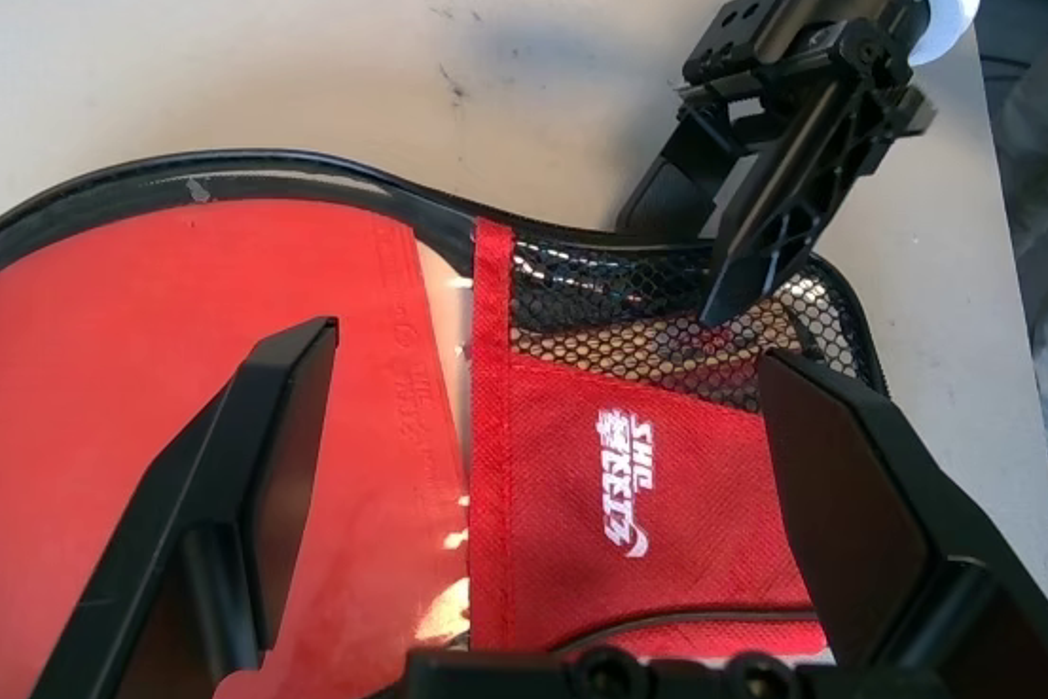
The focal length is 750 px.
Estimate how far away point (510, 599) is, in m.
0.185
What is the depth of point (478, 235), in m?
0.233
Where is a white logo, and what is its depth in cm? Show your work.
Location: (626, 440)
Edges: (603, 483), (652, 483)
Size in pixels = 652 − 603 = 49 px
Real size ≈ 1.3 cm
Depth = focal length × real size / size in pixels = 750 × 1.3 / 49 = 19.9 cm
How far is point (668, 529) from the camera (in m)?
0.195
